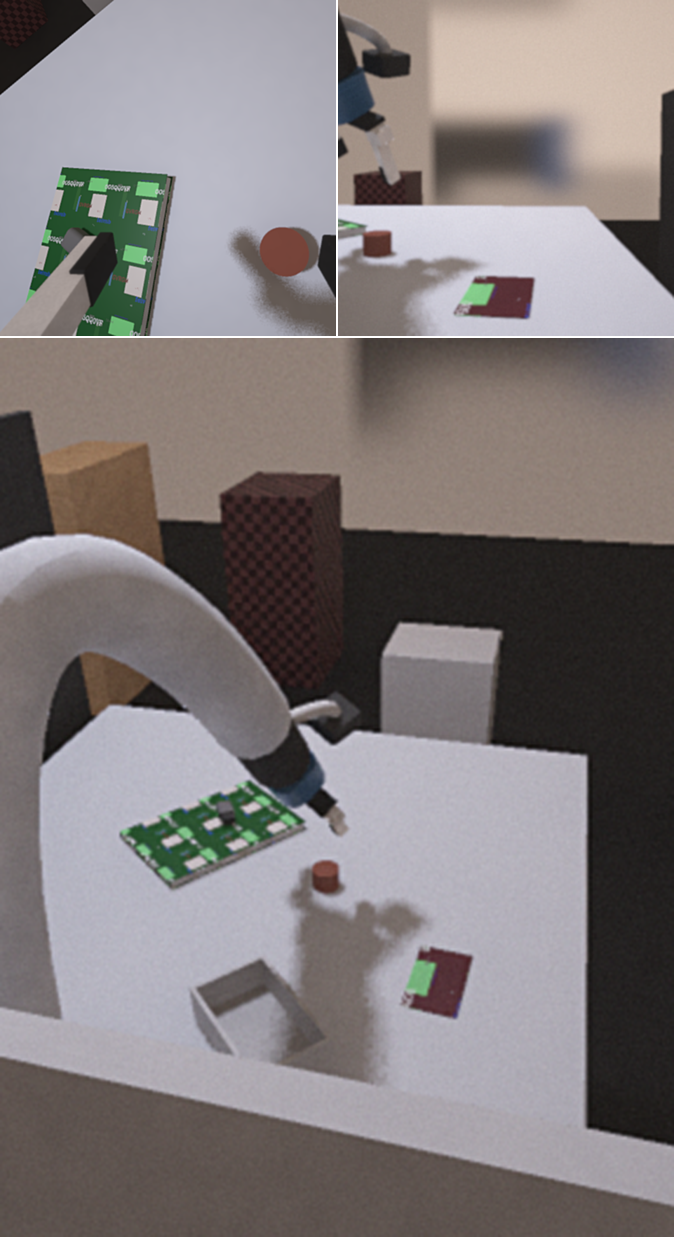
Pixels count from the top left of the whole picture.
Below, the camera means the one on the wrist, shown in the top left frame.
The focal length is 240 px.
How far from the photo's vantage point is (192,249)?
0.202 metres

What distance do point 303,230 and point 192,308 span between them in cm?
10.7

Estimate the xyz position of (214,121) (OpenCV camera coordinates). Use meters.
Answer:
(0.045, -0.044, 0.221)

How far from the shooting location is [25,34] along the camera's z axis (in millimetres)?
1981

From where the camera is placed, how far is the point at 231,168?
0.663ft

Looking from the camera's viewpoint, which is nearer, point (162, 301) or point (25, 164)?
point (162, 301)

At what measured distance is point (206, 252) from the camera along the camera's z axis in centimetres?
19.5

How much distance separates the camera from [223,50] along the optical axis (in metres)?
0.237

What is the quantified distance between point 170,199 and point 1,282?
21.7 cm

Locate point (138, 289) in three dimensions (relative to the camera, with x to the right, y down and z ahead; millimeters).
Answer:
(-22, 99, 204)

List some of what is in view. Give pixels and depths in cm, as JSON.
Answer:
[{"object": "cylinder", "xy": [284, 251], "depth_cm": 14.7}, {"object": "book", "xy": [135, 239], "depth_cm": 21.7}]

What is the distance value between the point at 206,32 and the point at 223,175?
6.22 inches

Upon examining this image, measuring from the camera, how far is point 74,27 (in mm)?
1783

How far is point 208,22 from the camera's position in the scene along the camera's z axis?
25.4 cm

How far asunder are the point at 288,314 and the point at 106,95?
28.0 centimetres

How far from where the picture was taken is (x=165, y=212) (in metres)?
0.221
